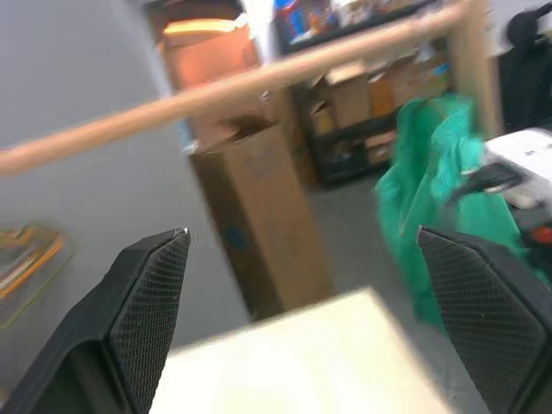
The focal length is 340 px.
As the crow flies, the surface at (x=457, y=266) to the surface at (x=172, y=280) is 3 inches.
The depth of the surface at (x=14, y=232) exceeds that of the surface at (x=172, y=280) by 18 inches.
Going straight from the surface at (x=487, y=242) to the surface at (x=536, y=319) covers 1 inch.
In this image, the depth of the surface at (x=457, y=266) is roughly 3 inches.
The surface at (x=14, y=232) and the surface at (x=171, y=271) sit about 24 inches from each other.
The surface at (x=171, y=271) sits 3 inches from the camera.
